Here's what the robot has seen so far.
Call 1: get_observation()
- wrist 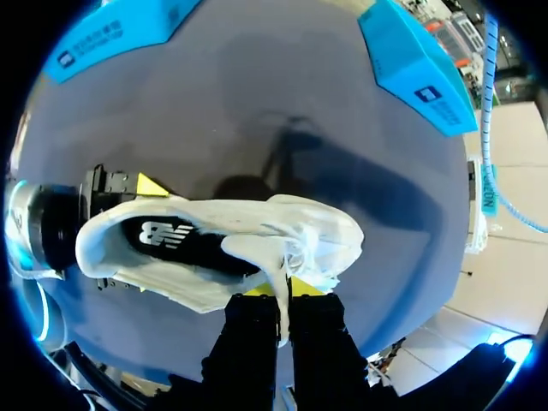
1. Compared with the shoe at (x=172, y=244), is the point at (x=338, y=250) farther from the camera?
yep
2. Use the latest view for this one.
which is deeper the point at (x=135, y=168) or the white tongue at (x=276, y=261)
Probably the point at (x=135, y=168).
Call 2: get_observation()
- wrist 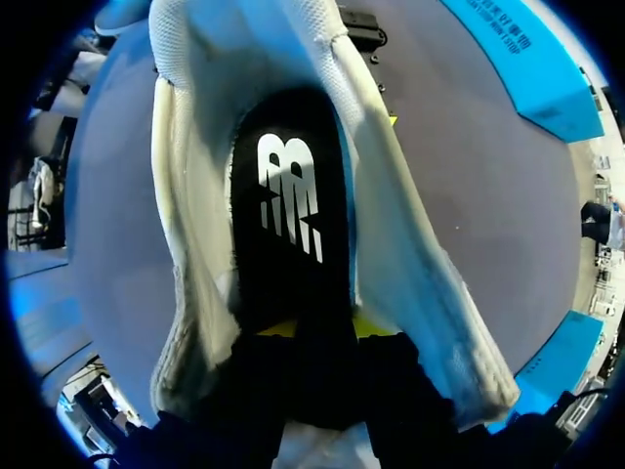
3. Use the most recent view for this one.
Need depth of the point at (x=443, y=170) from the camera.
Roughly 5.3 inches.
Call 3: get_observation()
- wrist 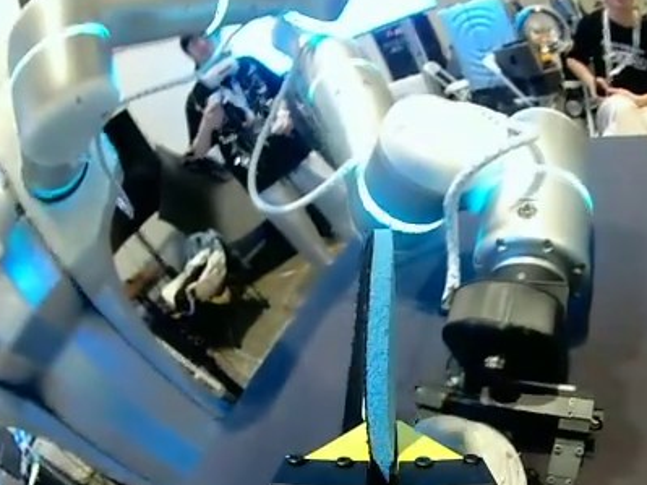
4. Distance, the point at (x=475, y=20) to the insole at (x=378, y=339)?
Around 121.9 inches, point to point.
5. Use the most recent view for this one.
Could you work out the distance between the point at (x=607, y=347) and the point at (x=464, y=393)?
Roughly 5.7 inches in a straight line.
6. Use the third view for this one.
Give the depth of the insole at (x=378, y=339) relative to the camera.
It's about 3.6 inches away.
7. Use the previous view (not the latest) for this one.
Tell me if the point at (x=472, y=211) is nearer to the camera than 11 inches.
yep
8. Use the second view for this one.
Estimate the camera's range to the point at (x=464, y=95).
5.2 inches, roughly.
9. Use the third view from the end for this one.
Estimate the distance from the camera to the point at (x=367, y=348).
Close to 12.0 inches.
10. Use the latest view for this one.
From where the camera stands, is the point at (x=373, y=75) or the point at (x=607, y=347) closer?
The point at (x=607, y=347), I think.
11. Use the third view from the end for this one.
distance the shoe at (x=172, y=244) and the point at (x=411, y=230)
Around 16.2 inches.
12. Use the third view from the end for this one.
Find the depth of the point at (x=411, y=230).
Around 12.3 inches.
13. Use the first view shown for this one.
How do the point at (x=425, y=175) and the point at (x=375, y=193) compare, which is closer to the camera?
The point at (x=375, y=193) is the nearer one.
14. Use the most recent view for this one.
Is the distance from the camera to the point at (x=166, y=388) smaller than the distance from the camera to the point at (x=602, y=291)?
nope
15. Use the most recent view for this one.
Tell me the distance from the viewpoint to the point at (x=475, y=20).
I'd say 87.2 inches.
